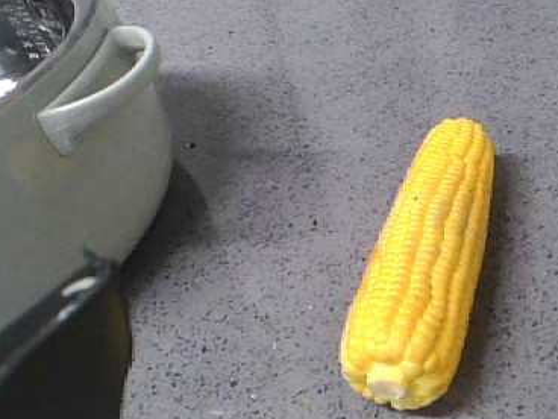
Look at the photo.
Would you say the corn at (405, 330) is less than 10 cm from the gripper's fingertips?
No
